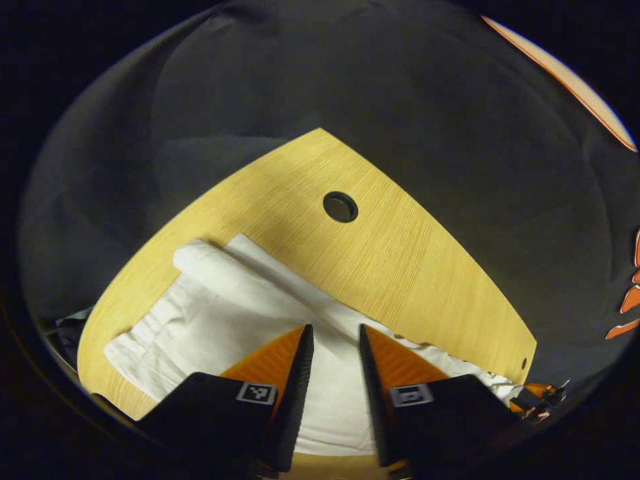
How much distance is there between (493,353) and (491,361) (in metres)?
0.02

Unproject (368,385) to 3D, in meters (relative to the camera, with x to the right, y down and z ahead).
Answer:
(0.020, 0.073, 0.071)

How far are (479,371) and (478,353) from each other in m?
0.04

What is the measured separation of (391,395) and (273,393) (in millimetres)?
41

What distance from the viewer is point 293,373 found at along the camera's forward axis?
0.07m

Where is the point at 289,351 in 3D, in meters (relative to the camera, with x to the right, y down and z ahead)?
(-0.017, 0.063, 0.093)

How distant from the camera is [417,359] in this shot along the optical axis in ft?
0.27

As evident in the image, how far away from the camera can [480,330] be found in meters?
0.28

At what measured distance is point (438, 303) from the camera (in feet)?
0.89

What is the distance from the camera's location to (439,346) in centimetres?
23.9

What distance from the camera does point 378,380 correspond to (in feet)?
0.23

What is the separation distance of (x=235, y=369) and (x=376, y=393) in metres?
0.06

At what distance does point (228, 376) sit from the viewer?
0.07 m

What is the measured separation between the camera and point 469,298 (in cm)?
29.7

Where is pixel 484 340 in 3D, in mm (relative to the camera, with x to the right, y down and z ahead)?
(306, 216, 270)

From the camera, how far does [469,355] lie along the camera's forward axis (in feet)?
0.81
